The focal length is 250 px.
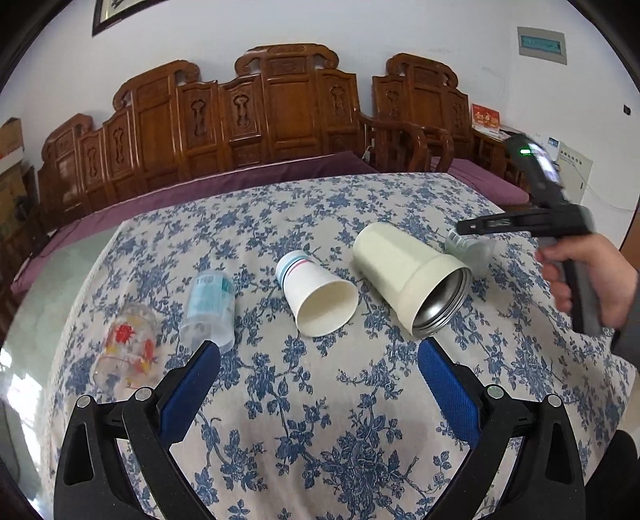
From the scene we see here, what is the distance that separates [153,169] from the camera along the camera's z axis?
97.3 cm

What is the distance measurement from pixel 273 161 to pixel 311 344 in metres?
1.086

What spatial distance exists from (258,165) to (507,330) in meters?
1.174

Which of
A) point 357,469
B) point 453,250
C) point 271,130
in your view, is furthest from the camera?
point 271,130

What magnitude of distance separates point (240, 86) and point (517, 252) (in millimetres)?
1290

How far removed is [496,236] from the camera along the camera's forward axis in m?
0.405

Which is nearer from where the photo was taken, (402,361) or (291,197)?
(402,361)

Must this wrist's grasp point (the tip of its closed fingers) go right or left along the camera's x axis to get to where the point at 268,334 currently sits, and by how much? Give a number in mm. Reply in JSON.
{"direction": "left", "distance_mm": 57}

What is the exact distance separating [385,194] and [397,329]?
0.367 m

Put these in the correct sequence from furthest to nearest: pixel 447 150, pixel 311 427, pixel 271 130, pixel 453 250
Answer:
1. pixel 271 130
2. pixel 447 150
3. pixel 453 250
4. pixel 311 427

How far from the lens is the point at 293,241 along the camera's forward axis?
0.397 metres

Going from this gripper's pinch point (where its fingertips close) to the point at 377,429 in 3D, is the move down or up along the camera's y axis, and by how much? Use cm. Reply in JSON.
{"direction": "down", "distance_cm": 10.4}

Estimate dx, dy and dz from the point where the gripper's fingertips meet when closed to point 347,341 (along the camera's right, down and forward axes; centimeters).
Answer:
(2.9, 3.9, 12.4)

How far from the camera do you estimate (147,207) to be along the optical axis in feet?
2.789

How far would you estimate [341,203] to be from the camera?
497 millimetres

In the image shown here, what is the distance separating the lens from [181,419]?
6.9 centimetres

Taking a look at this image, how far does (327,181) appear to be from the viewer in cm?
59.1

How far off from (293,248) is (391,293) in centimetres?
19.0

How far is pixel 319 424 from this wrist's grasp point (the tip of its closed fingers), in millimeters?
115

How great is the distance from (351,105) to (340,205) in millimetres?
937

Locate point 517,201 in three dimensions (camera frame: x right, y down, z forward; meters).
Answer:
(0.960, -0.343, 0.870)

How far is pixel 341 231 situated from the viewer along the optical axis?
416mm

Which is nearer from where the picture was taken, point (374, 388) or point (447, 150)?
point (374, 388)

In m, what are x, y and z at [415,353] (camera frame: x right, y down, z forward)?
(0.101, 0.086, 0.238)

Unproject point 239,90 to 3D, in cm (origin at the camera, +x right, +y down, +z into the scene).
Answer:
(-39.7, -88.8, 91.7)

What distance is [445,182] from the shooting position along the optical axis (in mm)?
618

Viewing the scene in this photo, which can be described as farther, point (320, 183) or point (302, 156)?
point (302, 156)
